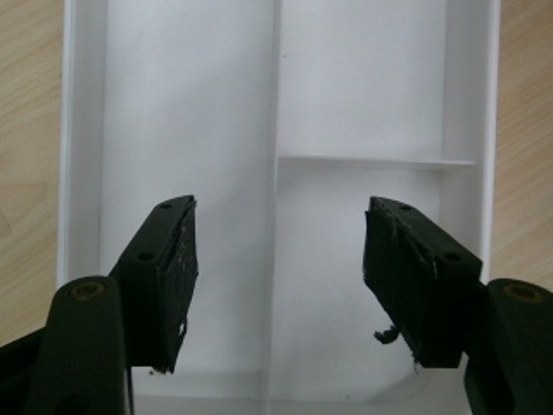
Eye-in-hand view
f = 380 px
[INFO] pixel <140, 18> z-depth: 6 inches
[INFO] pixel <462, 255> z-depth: 3 inches
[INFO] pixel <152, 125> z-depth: 6 inches
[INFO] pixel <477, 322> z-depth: 3 inches
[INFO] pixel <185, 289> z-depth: 4 inches
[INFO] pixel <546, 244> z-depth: 7 inches
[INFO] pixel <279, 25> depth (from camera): 6 inches
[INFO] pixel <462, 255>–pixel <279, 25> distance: 5 inches
